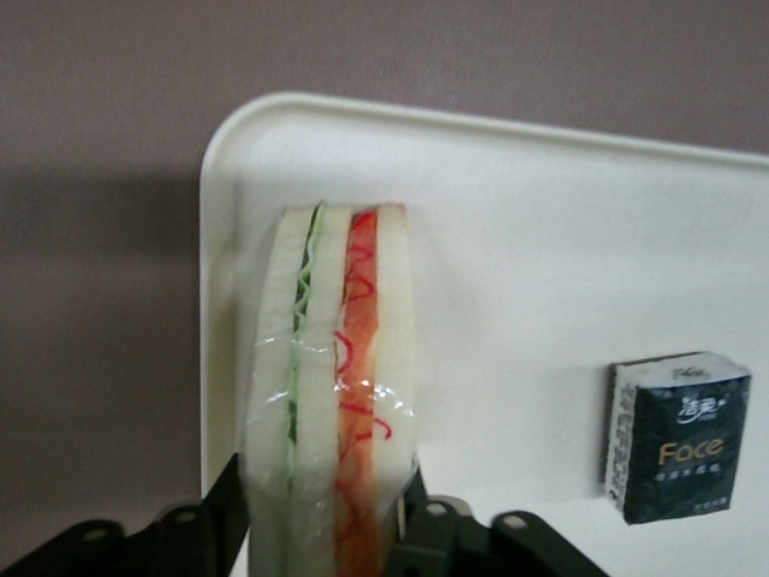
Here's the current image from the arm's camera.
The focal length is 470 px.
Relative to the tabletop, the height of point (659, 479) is four centimetres.
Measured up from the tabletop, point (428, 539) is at twelve centimetres.
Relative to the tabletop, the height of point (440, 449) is zero centimetres.
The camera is nineteen centimetres above the tabletop.
